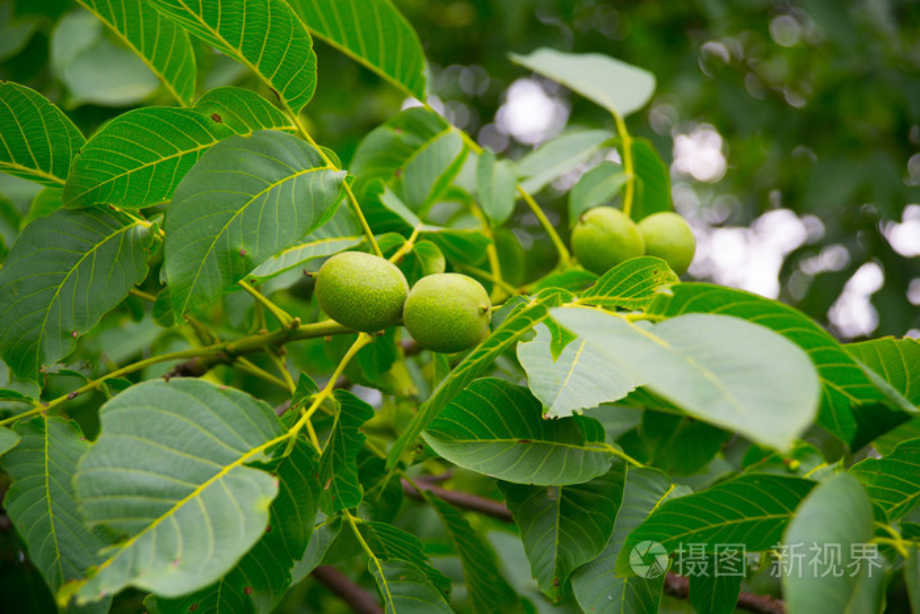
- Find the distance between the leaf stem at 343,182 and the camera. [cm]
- approx. 54.3 centimeters
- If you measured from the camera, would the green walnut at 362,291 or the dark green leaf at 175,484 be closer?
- the dark green leaf
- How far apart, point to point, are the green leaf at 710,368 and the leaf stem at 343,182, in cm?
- approx. 22.3 centimeters
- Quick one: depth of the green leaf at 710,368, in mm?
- approx. 412 millimeters
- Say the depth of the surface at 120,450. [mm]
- approx. 440 millimeters
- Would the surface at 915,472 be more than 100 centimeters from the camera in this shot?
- no
